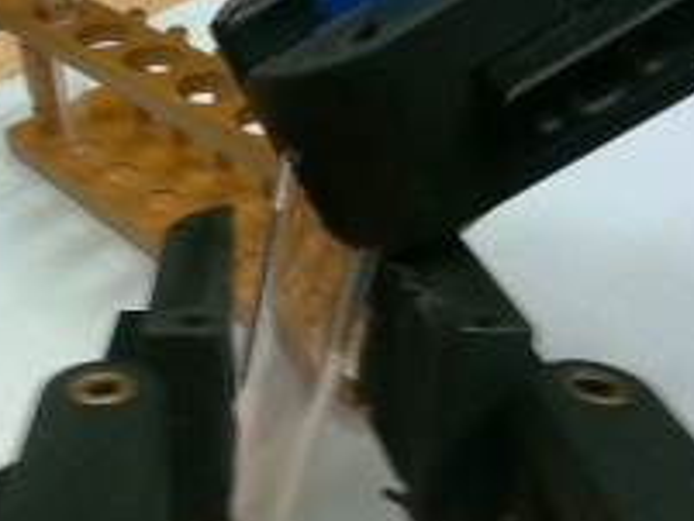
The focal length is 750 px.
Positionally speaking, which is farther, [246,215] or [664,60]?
[246,215]

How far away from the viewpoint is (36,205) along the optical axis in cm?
33.6

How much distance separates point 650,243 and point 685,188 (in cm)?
5.1

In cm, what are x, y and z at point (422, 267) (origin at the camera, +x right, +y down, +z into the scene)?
(0.8, 0.1, 8.5)

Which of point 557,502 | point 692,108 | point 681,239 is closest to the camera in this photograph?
point 557,502

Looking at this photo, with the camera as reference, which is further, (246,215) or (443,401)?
(246,215)

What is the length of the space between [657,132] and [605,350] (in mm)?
168

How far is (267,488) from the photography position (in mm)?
99

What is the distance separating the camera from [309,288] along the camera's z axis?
0.272 ft

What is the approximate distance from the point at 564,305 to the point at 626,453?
0.260 meters

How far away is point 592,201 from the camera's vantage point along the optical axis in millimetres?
371

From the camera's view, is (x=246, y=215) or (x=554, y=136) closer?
(x=554, y=136)

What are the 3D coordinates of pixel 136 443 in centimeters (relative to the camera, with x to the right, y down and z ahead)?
(-1.8, 1.6, 6.2)

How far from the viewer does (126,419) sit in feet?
0.213

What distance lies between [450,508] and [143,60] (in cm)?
24.3

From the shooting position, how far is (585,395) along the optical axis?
2.95 inches

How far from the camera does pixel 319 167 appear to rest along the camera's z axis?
2.96 inches

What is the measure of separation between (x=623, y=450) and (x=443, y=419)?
0.057 ft

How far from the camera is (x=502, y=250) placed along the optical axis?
1.114ft

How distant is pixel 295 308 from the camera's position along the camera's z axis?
0.085m

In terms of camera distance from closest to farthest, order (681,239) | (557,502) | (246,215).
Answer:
1. (557,502)
2. (246,215)
3. (681,239)

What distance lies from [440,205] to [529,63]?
0.049ft

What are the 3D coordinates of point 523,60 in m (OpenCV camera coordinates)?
(0.016, -0.018, 0.070)
